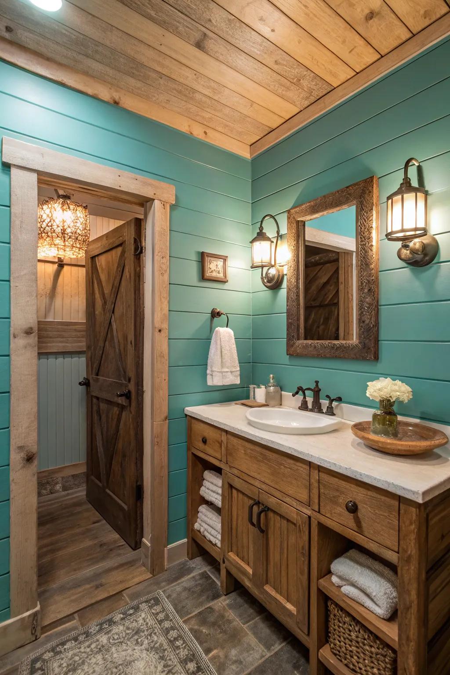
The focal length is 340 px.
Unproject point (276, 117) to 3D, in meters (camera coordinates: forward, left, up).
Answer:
(2.09, -0.32, 1.36)

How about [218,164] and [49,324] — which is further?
[49,324]

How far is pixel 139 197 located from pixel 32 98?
2.04 ft

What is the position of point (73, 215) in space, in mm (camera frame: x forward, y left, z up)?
(2377, 1068, 858)

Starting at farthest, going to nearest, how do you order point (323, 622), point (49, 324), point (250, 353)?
point (49, 324) > point (250, 353) > point (323, 622)

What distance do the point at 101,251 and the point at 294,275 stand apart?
1.44 meters

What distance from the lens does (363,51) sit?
1.57 metres

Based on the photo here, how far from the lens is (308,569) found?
4.23 feet

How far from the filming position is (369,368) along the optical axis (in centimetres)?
167

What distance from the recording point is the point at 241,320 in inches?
93.1

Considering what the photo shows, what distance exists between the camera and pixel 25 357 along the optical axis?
1544mm

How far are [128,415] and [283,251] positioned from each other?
145cm

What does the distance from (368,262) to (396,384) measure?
65 cm

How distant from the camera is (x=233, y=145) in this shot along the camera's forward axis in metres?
2.30

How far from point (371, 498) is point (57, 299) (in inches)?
116

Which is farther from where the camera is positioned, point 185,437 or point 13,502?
point 185,437

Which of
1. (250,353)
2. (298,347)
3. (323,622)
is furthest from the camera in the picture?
(250,353)

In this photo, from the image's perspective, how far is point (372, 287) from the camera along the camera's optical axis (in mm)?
1637

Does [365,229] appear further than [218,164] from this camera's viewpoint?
No

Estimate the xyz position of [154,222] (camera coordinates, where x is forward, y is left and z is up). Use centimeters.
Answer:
(194, 40, 66)

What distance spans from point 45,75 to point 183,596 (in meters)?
2.66

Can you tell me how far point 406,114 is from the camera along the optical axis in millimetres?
1528

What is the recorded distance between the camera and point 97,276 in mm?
2596
